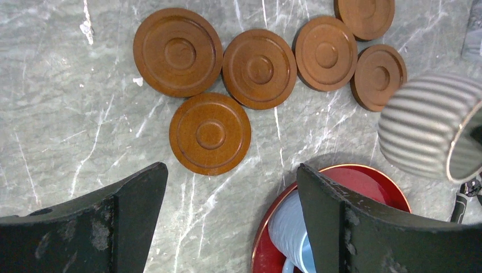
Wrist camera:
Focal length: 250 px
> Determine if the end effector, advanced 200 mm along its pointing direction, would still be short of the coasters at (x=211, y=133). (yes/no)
no
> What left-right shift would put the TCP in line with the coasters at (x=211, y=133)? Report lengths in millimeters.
left: 34
